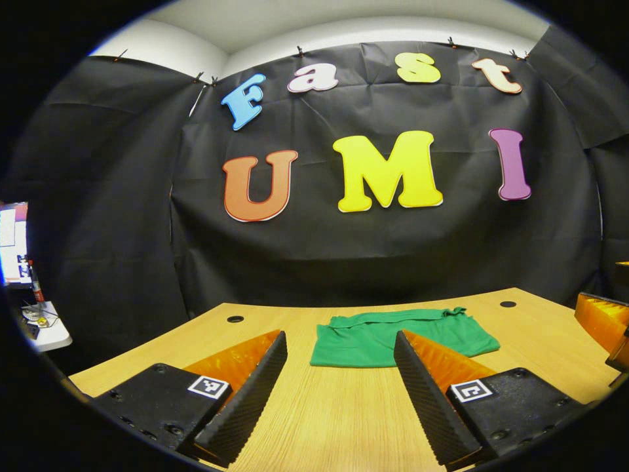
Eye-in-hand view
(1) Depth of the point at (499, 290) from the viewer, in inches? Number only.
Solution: 18.2
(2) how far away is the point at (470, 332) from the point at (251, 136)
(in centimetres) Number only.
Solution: 93.9
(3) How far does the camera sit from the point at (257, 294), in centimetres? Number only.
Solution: 68.1
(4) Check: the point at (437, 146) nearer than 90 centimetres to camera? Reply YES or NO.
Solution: YES
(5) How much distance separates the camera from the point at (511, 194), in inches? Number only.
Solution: 16.8
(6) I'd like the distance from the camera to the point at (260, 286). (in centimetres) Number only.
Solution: 67.6
